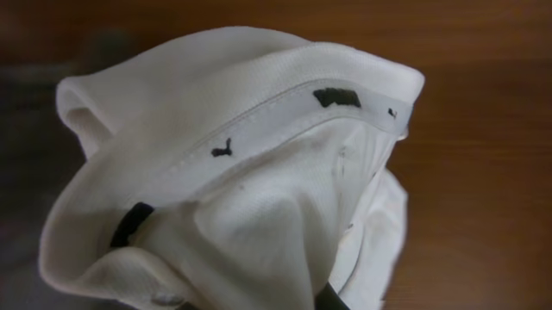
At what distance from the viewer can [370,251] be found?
0.24m

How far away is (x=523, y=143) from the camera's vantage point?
262mm

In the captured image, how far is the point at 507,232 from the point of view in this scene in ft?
0.81

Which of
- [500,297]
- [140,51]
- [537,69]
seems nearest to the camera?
[500,297]

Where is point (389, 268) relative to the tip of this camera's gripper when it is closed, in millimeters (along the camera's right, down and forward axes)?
(101, 67, 152)

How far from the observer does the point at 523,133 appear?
264 millimetres

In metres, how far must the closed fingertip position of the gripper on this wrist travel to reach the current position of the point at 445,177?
0.23

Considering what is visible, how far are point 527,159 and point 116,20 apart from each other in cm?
48.3

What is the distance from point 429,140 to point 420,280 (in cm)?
13.0

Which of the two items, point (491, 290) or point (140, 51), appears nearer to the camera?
point (491, 290)

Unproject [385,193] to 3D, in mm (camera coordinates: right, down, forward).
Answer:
(97, 34, 252)

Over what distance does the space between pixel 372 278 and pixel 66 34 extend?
460mm

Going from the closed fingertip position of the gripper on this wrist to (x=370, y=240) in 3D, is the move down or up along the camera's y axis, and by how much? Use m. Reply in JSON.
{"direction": "down", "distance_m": 0.041}

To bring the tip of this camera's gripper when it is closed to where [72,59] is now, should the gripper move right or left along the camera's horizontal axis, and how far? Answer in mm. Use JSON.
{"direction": "left", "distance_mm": 258}

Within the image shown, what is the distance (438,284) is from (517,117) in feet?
0.58

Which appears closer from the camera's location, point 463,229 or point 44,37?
point 463,229

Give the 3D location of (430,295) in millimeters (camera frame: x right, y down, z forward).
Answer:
(135, 123, 243)

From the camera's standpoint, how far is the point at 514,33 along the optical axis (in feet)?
0.94

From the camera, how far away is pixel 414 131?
0.908 feet

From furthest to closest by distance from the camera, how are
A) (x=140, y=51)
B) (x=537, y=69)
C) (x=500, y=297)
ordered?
(x=140, y=51) > (x=537, y=69) > (x=500, y=297)

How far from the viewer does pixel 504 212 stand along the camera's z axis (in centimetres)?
25.1

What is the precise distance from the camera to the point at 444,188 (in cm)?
26.1

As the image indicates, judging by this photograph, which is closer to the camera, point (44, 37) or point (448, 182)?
point (448, 182)

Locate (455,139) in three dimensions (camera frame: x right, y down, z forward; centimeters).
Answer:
(17.3, -1.5, 27.0)

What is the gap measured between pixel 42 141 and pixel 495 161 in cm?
45.3

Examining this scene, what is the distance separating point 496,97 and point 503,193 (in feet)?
0.31

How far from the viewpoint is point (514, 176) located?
0.840 feet
